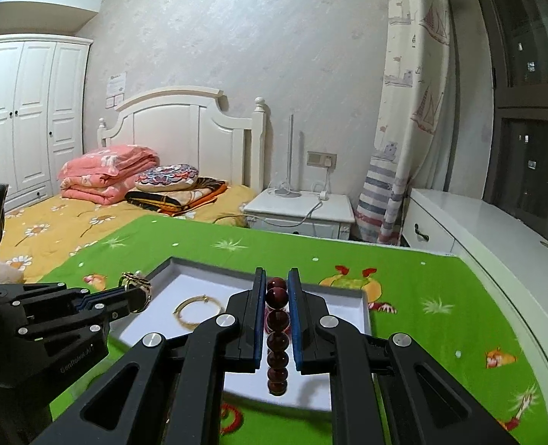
- closest to cam between the point at 139,253 and the point at 177,78? Tell me briefly.
- Should be the point at 139,253.
- If I'm looking through this camera, how far away is the point at 129,142? No need to be exact. Tell me briefly.
- Approximately 5 feet.
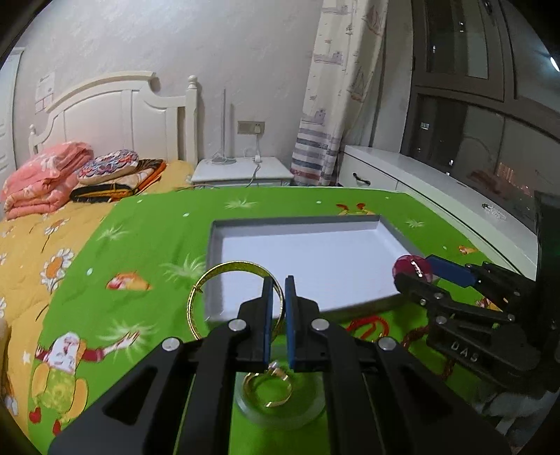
- closest to cam between the point at 381,66 and the point at 347,326? Tell me briefly.
- Should be the point at 347,326.
- If I'm looking through this camera, how far away is the point at 269,71? No need to be exact. Tell me briefly.
- Approximately 4 feet.
